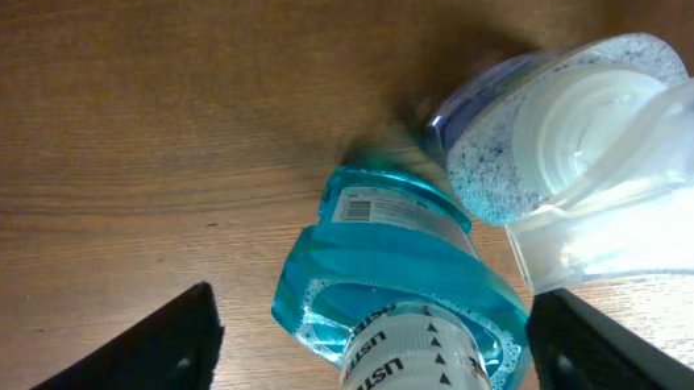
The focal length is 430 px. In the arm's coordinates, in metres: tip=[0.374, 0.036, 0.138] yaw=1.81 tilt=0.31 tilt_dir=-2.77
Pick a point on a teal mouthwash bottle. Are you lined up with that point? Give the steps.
Teal mouthwash bottle: at (433, 299)
Spot straight below the gripper: (378, 255)
Gap right in the image ≈ 0.015 m
Gap up in the image ≈ -0.010 m
Image right, in the arm's axes = (cos(yaw), sin(yaw)) = (cos(1.81), sin(1.81)) = (-0.237, 0.972)
Image up, in the arm's axes = (-sin(yaw), cos(yaw)) = (-0.972, -0.237)
Move = gap right * image right + gap up * image up = 0.015 * (-0.237, 0.972) + (-0.010) * (-0.972, -0.237) = (0.006, 0.017) m
New position = tip + move = (0.374, 0.036) + (0.006, 0.017) = (0.380, 0.053) m
Distance to move = sqrt(0.006^2 + 0.017^2) = 0.018 m
Lined up (within 0.02 m)? 0.018 < 0.02, so yes
